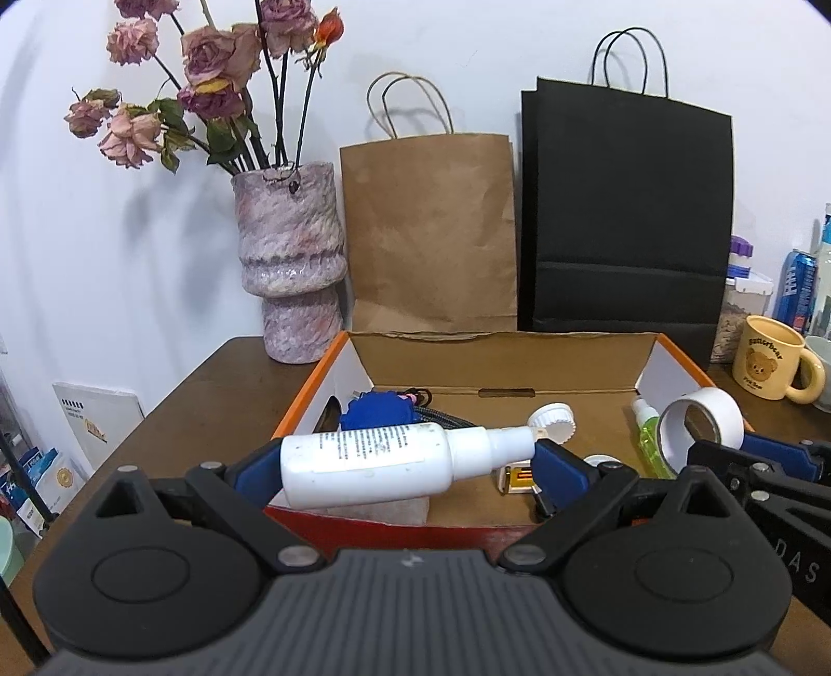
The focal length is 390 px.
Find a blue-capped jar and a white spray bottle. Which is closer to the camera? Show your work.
Blue-capped jar: pixel (377, 410), depth ≈ 26.1 cm
White spray bottle: pixel (385, 463), depth ≈ 12.5 cm
Depths: 12.5 < 26.1
Closer to the camera: white spray bottle
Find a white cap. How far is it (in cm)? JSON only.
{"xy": [553, 419], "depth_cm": 29.2}
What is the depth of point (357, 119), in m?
0.444
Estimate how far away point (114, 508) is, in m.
0.067
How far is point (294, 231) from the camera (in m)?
0.396
